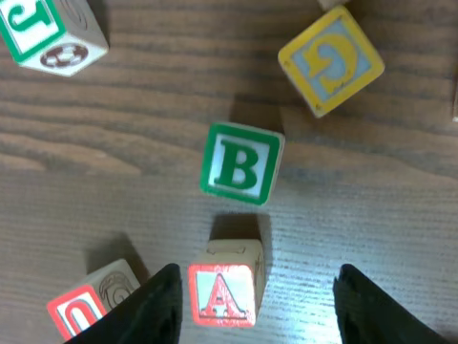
Input: Does nudging the green-lettered cube @ (x=51, y=32) toward the right edge of the picture mean closing in on the green-marked cube @ (x=244, y=148) sideways?
Output: Yes.
Input: From the camera's view, to catch the yellow-faced cube @ (x=331, y=61) before it topples sideways into the green-lettered cube @ (x=51, y=32), put the support on its left or right side?
Output: Left.
Input: Shifting the yellow-faced cube @ (x=331, y=61) which way, left or right in the camera view, would widen the horizontal gap between it and the green-marked cube @ (x=244, y=148)?
Output: Right.
